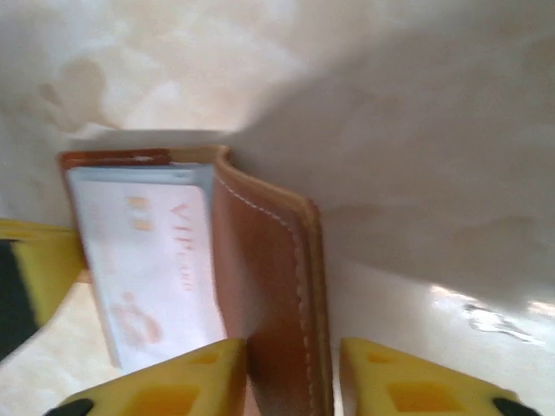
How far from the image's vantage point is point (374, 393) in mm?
65

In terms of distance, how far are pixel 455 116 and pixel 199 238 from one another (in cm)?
8.1

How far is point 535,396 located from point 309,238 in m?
0.089

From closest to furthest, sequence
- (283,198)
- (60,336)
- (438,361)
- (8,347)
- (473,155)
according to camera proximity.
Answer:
(283,198) < (473,155) < (438,361) < (8,347) < (60,336)

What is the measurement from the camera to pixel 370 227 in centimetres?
11.1

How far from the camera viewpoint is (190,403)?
0.230 feet

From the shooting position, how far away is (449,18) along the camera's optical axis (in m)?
0.086

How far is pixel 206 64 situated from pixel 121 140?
1.95 inches

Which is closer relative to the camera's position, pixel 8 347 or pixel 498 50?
pixel 498 50

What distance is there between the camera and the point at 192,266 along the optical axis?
5.16 inches

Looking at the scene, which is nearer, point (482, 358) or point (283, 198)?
point (283, 198)

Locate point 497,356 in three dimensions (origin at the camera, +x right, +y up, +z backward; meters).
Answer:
(0.060, -0.041, -0.105)

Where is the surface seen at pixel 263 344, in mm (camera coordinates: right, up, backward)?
(-3, -30, -87)

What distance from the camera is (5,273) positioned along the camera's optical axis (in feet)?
0.453

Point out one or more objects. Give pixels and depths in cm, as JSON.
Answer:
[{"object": "credit card", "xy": [152, 264], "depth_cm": 13.9}]

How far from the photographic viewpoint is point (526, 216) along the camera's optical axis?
91 millimetres

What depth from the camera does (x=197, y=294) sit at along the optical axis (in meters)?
0.134

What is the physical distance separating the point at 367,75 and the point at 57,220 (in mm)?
158
